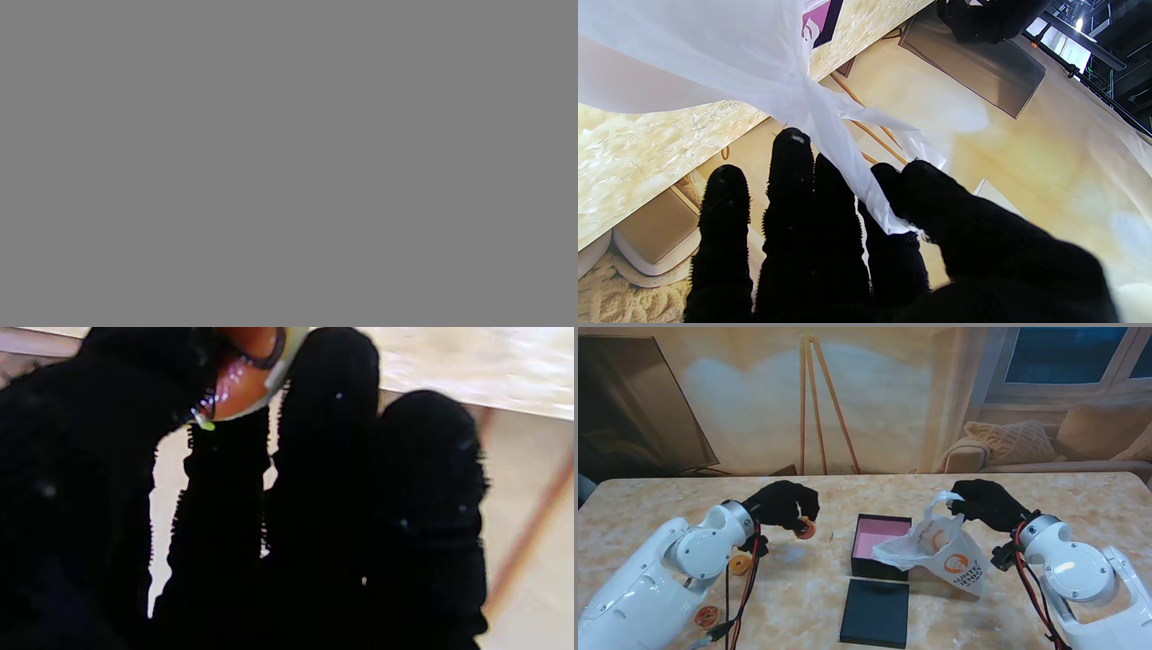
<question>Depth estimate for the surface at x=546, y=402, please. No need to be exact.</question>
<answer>Its depth is about 14 inches.</answer>
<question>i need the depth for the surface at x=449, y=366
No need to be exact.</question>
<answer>Its depth is about 14 inches.</answer>
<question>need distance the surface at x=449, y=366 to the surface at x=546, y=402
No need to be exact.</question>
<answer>About 3 inches apart.</answer>
